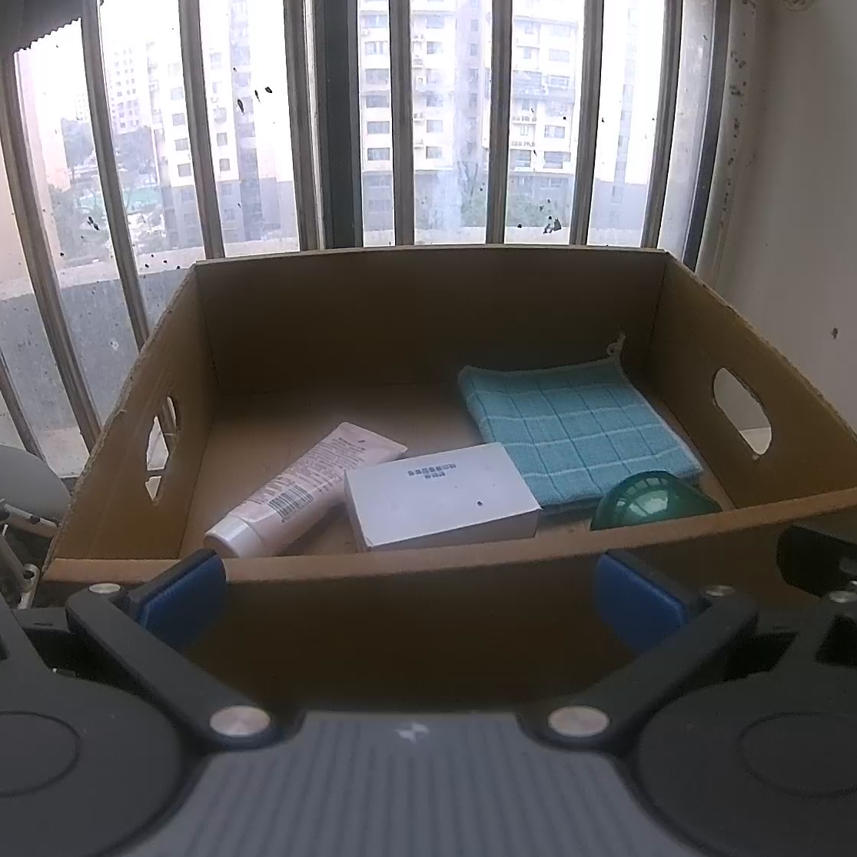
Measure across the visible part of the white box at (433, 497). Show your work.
True size ≈ 11.6 cm
Endpoints: (347, 506), (528, 488)
Size in pixels = sqrt((528 - 347)^2 + (506 - 488)^2) = 182 px
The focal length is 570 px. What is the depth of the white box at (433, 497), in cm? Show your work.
Depth = focal length * true size / size in pixels = 570 * 11.6 / 182 = 36.3 cm
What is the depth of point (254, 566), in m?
0.21
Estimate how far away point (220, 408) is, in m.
0.49
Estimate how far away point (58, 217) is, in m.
0.68
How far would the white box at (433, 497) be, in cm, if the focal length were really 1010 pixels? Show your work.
Depth = focal length * true size / size in pixels = 1010 * 11.6 / 182 = 64.4 cm
